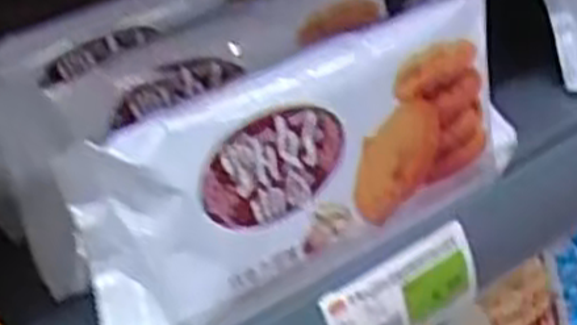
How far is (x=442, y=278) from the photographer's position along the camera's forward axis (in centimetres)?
45.3

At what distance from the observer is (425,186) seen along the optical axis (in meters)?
0.45

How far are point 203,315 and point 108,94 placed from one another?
0.317 ft

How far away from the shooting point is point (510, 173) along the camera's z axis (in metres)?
0.47

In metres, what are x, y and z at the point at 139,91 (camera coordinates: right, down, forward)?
(-0.061, -0.029, 0.424)

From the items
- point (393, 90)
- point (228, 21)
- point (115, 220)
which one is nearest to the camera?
point (115, 220)

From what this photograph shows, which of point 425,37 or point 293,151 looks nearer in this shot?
point 293,151

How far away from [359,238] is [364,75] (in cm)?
6.8

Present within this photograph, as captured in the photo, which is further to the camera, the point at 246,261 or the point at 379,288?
the point at 379,288

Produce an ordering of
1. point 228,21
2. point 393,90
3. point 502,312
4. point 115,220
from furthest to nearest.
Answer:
point 502,312 → point 228,21 → point 393,90 → point 115,220

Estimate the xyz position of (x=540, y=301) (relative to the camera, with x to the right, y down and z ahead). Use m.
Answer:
(0.147, 0.081, 0.590)

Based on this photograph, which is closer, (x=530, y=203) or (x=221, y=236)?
(x=221, y=236)

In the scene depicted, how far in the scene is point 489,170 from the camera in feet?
1.53

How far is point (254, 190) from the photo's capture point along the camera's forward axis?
1.282 ft

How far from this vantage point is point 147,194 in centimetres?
37.2

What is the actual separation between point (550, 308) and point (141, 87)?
297mm

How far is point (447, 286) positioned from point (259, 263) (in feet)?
0.34

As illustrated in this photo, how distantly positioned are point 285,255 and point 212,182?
4.8cm

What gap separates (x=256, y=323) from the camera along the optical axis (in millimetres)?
401

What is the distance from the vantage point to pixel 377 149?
42.1cm

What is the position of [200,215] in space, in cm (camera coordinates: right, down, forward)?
(-3.2, 1.9, 37.7)

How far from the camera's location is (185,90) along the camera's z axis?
16.85 inches

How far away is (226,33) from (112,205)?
121 millimetres
